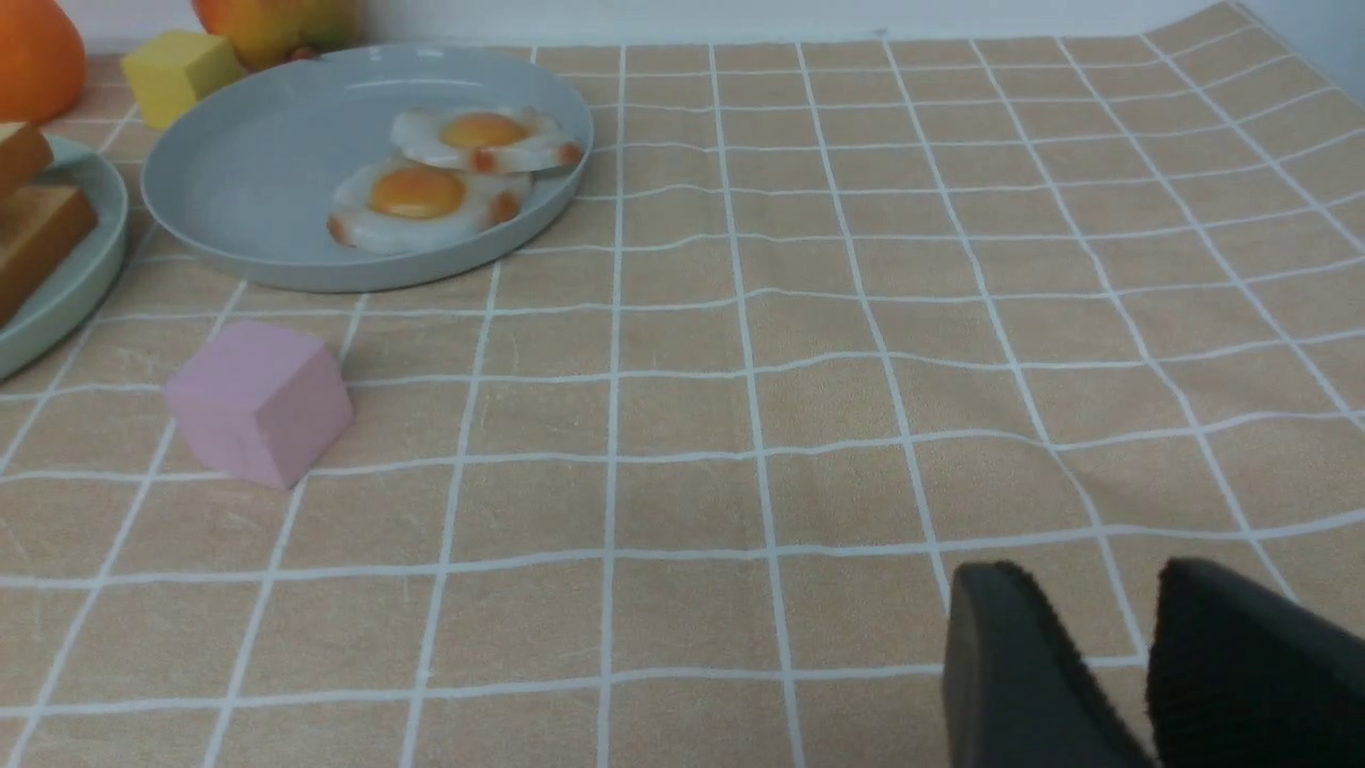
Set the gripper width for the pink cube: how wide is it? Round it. The breadth of the pink cube is about 2 inches.
